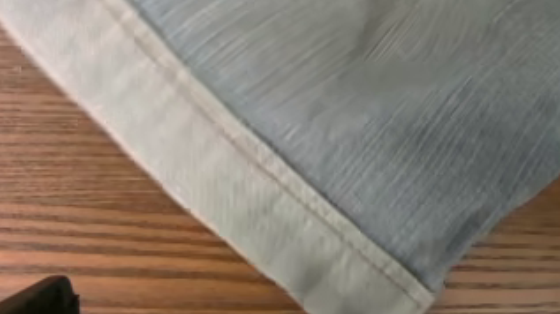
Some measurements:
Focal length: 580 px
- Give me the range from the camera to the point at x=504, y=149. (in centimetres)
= 22.0
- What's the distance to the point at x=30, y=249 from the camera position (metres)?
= 0.201
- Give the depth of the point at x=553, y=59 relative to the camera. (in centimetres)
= 21.6
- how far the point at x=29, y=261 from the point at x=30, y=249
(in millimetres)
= 4
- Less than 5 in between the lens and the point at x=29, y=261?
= nope
